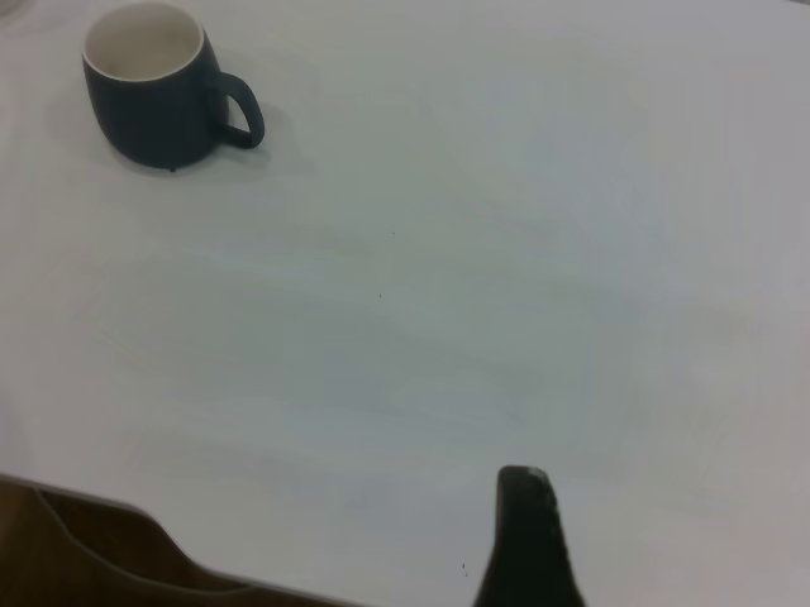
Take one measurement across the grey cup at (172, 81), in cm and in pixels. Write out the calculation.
Physical span ≈ 9.1 cm
Opposite edges: (93, 105), (219, 67)
Apparent span = √((219 - 93)² + (105 - 67)²) = 132 px
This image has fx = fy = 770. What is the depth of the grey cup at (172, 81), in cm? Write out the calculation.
Distance from the camera = focal length · physical span / apparent span = 770 · 9.1 / 132 = 53.1 cm
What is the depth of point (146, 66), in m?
0.53
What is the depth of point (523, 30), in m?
0.66
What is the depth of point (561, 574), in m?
0.09
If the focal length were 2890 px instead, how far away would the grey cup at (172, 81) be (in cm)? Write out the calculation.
Distance from the camera = focal length · physical span / apparent span = 2890 · 9.1 / 132 = 199.2 cm
